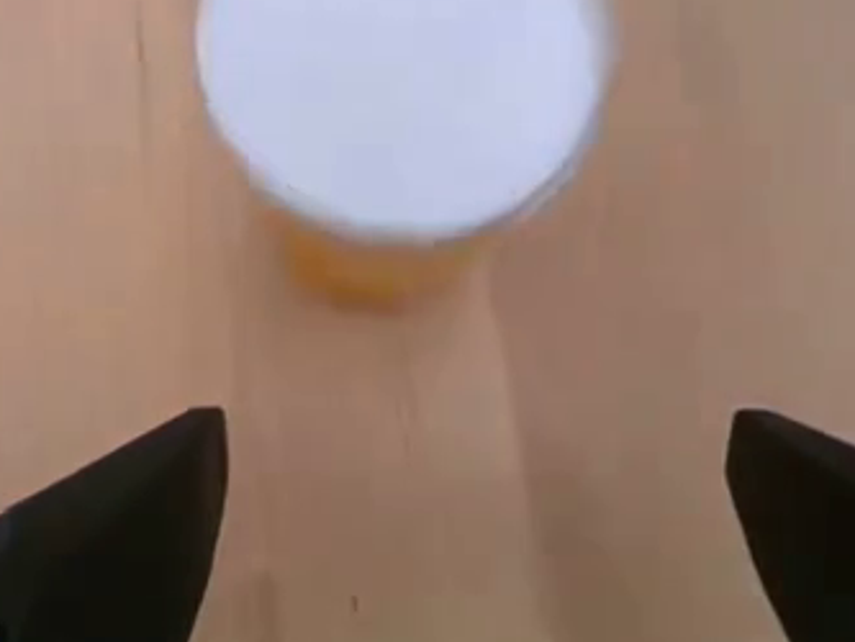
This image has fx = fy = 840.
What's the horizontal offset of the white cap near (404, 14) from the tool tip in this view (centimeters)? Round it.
left 1 centimeter
